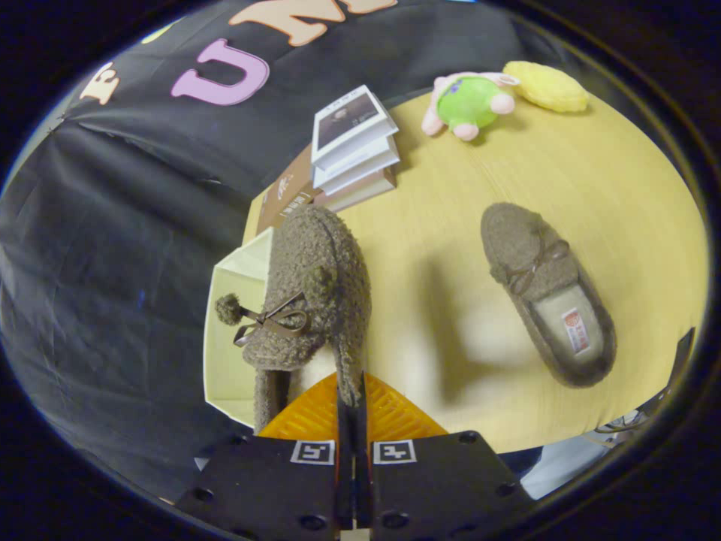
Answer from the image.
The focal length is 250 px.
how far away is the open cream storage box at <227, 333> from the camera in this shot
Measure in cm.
Roughly 37.6 centimeters from the viewpoint.
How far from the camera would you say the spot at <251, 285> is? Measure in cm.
The camera is 45.7 centimeters from the spot at <251, 285>.
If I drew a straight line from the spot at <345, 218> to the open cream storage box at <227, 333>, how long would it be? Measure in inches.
Approximately 13.1 inches.
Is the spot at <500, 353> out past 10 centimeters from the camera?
yes
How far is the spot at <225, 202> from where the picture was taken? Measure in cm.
It's about 94.2 centimeters away.
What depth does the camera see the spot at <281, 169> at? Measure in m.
About 0.923 meters.
